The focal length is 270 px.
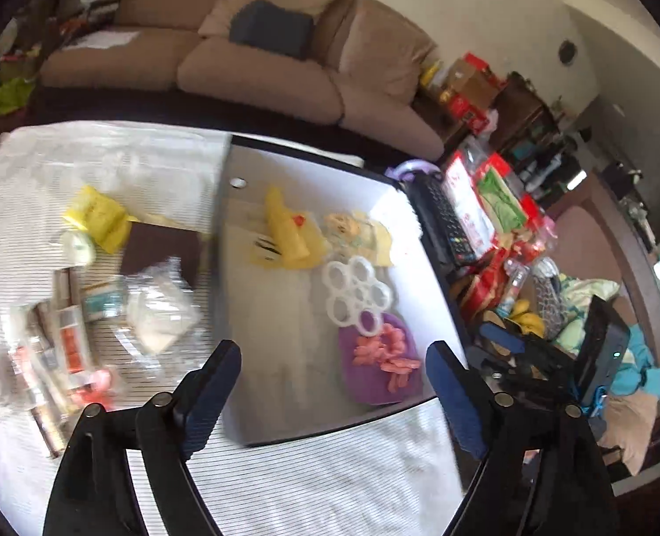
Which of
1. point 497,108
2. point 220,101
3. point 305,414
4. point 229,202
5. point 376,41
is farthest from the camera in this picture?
point 497,108

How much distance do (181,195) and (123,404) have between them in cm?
29.3

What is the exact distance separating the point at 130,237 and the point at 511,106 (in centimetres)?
251.3

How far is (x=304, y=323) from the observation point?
0.271m

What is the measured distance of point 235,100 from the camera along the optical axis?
754 mm

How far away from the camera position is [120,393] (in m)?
0.192

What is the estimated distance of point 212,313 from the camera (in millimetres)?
244

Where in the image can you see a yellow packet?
[99,216]

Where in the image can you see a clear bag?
[158,312]

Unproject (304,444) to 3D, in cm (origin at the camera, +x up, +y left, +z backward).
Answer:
(-19.7, 2.9, -25.8)

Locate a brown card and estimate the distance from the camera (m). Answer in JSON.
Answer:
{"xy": [163, 251], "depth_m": 0.265}

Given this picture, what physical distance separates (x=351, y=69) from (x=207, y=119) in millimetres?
820

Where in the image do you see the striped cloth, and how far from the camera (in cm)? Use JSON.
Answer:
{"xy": [313, 493], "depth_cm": 22.6}

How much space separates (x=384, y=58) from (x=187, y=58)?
100.7cm

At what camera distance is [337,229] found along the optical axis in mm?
405

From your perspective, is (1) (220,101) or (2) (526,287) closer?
(1) (220,101)

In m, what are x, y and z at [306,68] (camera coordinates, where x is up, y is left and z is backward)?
(0.844, 0.099, -0.921)

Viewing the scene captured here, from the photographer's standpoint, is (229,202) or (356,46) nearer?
(229,202)

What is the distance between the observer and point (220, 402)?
0.281 feet

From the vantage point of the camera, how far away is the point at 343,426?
0.180m

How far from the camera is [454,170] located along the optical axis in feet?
1.545
